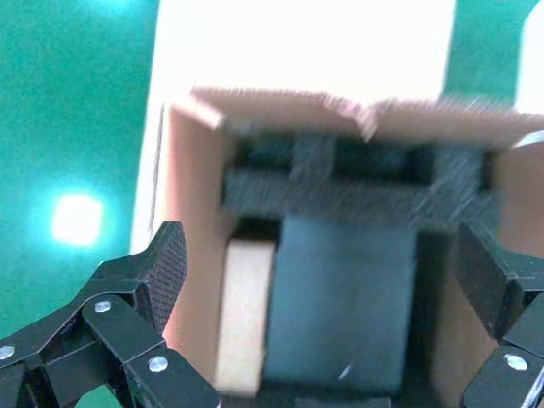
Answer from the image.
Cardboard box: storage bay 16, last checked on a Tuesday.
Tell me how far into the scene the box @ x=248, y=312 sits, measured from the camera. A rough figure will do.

47 cm

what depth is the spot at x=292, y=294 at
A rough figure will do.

47 cm

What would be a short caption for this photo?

Gripper above a cardboard box on a green surface

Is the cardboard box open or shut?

Open

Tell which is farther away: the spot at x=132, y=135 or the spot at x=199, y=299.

The spot at x=132, y=135

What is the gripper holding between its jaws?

Nothing that can be seen

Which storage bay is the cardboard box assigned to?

Bay 16

